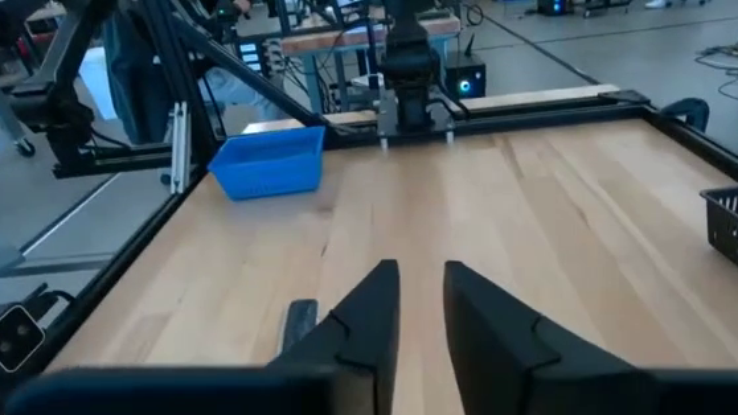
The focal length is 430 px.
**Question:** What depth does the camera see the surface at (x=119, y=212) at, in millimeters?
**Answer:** 2610

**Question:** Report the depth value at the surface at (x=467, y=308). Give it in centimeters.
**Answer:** 8.6

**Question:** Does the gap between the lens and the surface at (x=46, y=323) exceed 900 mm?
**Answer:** No

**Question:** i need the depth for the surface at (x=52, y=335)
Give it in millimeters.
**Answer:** 404

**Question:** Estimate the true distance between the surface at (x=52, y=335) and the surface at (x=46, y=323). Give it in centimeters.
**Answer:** 3.0

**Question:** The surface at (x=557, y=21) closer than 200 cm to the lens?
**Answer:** No

